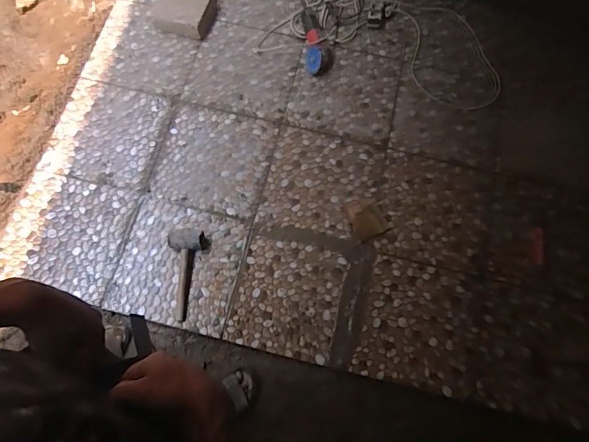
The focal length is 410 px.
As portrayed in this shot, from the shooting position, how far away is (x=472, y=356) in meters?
1.265

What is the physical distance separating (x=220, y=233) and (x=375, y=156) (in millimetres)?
612

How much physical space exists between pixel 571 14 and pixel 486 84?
0.487 m

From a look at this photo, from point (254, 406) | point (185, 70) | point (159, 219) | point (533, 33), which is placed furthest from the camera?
point (533, 33)

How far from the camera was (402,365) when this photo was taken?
1280 millimetres

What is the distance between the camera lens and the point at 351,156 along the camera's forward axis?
148.2 cm

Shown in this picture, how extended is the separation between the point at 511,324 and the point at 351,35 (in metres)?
1.189

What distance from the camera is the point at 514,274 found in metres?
1.352

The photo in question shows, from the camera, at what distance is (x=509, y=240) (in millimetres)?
1406

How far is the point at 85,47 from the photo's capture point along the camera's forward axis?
5.323 ft

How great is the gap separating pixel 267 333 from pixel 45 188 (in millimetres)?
887

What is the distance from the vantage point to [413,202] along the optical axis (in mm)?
1449

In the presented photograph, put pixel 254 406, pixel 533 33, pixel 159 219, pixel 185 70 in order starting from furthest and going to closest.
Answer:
pixel 533 33 > pixel 185 70 > pixel 159 219 > pixel 254 406

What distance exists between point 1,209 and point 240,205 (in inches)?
32.20

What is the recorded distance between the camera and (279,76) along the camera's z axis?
1566mm

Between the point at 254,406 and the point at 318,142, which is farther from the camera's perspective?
the point at 318,142

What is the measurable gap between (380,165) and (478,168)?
0.343 meters

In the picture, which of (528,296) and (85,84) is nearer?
(528,296)

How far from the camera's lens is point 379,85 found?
1.582 metres

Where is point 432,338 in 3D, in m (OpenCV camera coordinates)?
(0.429, 0.367, 1.311)

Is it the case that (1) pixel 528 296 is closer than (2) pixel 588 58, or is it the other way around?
(1) pixel 528 296

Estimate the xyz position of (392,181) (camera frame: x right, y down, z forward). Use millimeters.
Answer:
(344, -141, 1466)

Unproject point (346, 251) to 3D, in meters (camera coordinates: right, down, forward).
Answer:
(0.171, 0.101, 1.385)
